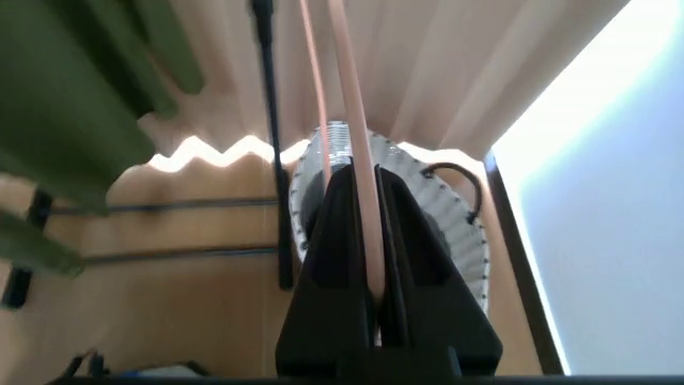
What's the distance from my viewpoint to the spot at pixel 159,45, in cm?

Maybe 71.8 cm.

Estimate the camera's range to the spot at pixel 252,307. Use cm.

101.9 cm or so.

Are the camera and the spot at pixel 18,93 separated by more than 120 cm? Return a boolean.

false

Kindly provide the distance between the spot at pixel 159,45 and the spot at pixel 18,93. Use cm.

Best guess: 27.3 cm.

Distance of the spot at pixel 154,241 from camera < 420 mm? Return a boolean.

false

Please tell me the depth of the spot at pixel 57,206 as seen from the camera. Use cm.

That's 102.8 cm.

